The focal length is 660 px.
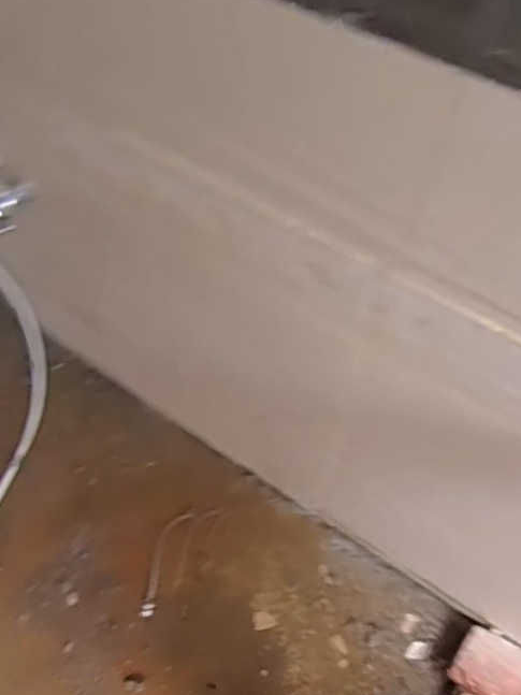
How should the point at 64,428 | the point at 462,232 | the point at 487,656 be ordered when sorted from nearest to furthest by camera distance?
1. the point at 462,232
2. the point at 487,656
3. the point at 64,428

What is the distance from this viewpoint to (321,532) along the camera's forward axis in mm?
1329

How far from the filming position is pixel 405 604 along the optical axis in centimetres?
126.3

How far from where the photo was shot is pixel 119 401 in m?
1.497

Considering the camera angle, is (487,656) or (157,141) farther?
(487,656)

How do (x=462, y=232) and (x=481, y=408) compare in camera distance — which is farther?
(x=481, y=408)

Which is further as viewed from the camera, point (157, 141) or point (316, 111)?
point (157, 141)

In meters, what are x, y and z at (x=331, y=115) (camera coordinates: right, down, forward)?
(0.055, -0.195, 0.646)

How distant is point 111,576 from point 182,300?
2.118ft

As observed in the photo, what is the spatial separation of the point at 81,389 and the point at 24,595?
0.489 metres

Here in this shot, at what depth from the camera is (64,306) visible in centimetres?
127.7

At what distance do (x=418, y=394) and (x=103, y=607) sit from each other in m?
0.803

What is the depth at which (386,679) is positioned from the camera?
119.5 cm

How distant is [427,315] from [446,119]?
176 mm

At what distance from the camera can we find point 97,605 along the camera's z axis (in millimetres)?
1231

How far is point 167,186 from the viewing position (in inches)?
29.90

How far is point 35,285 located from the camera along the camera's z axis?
50.95 inches

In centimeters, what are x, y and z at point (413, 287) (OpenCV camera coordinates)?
(13.4, -4.7, 65.7)

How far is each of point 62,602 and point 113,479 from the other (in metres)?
0.283

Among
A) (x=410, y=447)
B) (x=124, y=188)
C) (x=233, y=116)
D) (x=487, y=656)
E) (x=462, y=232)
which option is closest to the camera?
(x=462, y=232)

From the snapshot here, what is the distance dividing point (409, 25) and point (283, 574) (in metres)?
1.047

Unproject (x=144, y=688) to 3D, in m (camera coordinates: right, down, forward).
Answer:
(-0.219, 0.655, 1.146)

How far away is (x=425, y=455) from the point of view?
2.932 feet
